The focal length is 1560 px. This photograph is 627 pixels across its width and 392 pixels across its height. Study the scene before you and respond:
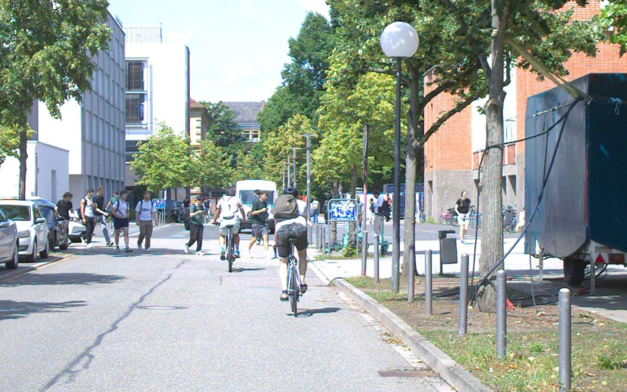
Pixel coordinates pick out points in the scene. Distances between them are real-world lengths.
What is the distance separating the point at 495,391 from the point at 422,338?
4453 millimetres

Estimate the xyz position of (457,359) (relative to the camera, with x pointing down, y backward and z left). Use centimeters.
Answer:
(146, -1402, -130)

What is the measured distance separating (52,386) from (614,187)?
1073cm

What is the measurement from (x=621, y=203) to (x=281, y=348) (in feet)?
23.1

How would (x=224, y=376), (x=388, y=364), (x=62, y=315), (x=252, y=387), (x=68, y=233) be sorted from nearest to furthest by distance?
(x=252, y=387), (x=224, y=376), (x=388, y=364), (x=62, y=315), (x=68, y=233)

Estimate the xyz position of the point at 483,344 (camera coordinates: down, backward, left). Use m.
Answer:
(1.44, -15.24, -1.66)

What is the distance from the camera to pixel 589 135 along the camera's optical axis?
21950 mm

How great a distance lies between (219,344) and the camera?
16.4 metres

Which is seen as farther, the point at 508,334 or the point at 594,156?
the point at 594,156

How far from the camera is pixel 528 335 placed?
15.9 m

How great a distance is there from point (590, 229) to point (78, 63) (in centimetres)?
2192

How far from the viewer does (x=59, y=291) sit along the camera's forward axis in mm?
25805

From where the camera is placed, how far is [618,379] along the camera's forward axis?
12109mm

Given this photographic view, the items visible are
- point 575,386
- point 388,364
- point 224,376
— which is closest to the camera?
point 575,386

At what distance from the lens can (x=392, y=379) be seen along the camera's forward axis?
1348 cm

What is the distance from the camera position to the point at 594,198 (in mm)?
21686

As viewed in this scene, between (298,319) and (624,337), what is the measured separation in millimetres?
5895

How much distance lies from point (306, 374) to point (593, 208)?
9101 mm

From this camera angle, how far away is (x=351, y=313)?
69.0 ft

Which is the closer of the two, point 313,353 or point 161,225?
point 313,353

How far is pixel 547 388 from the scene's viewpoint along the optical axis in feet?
36.8

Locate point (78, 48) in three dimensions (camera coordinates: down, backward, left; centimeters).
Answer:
(-383, -4070, 613)
